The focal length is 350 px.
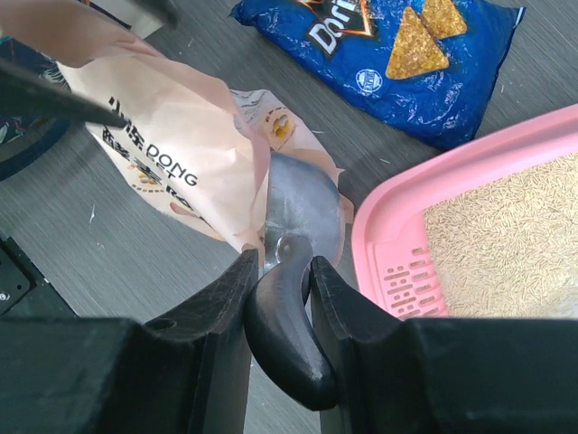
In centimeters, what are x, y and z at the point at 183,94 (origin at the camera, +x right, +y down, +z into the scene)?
(-5.4, -6.2, 17.9)

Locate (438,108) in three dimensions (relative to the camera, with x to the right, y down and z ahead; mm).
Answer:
(159, -116, 378)

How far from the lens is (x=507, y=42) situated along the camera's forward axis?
38.0cm

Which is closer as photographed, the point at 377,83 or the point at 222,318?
the point at 222,318

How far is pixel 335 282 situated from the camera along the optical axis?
0.353 ft

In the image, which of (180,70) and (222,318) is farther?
(180,70)

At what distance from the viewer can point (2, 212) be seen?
1.461 ft

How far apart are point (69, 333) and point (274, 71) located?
432mm

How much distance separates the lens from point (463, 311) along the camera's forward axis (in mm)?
412

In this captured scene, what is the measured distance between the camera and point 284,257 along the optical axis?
148mm

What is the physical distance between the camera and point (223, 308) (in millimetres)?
87

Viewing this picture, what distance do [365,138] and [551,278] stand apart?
0.885 ft

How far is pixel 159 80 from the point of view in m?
0.177

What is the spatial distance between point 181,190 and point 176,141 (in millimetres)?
27

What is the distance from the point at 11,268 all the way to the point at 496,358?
1.803ft

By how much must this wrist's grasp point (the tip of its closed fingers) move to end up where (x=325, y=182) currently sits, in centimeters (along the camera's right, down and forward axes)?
(2.1, -3.6, 3.2)

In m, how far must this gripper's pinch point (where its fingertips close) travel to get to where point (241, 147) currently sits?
0.067

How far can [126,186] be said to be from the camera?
0.438 metres

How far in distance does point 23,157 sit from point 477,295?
504 mm

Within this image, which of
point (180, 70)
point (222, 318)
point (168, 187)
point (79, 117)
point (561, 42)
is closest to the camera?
point (222, 318)

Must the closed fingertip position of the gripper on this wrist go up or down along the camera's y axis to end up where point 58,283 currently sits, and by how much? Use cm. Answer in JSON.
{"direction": "down", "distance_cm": 6.6}

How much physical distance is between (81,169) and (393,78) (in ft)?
1.274

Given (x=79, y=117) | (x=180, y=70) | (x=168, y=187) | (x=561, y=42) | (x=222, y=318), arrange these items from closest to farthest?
(x=222, y=318) < (x=79, y=117) < (x=180, y=70) < (x=168, y=187) < (x=561, y=42)

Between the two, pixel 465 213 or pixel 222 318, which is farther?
pixel 465 213

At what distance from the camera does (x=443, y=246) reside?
0.410 m

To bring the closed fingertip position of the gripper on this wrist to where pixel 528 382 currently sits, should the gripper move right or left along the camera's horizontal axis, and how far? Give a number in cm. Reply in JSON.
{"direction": "right", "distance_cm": 2.4}

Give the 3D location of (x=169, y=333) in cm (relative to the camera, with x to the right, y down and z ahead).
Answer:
(-2.4, 2.3, 7.0)
